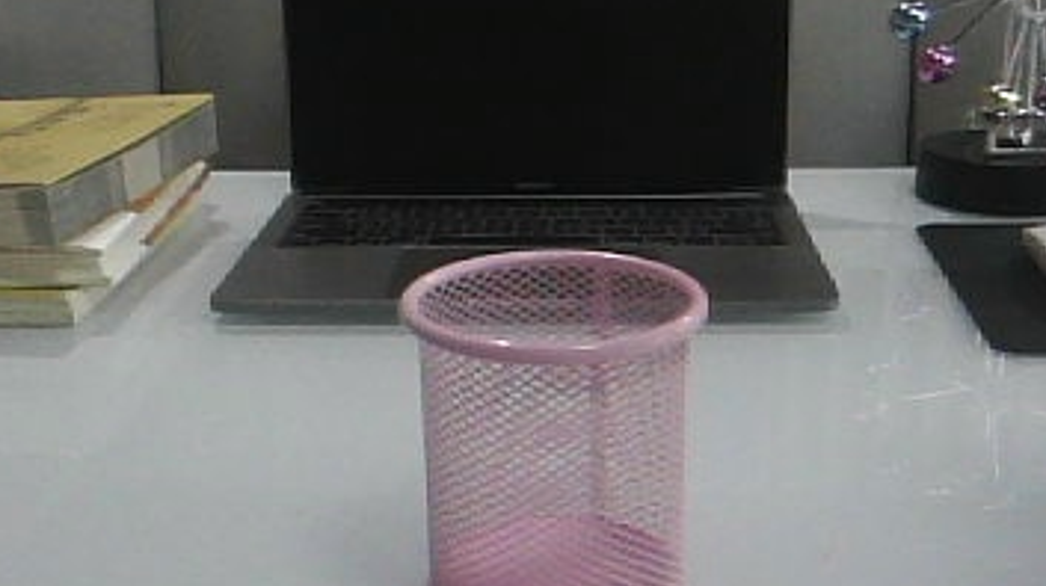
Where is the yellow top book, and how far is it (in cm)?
(16, 182), 68.8 cm
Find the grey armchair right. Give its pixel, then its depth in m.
(928, 10), 1.139 m
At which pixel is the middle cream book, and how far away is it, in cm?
(93, 258), 69.7 cm
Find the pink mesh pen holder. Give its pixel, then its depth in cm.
(558, 380), 39.4 cm
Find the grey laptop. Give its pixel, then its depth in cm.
(490, 45), 86.6 cm
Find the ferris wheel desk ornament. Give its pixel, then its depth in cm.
(1011, 158), 87.7 cm
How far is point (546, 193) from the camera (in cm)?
88.3
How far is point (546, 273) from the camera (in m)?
0.465
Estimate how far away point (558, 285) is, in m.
0.467
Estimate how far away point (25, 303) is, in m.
0.694
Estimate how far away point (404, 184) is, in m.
0.884
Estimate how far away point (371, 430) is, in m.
0.591
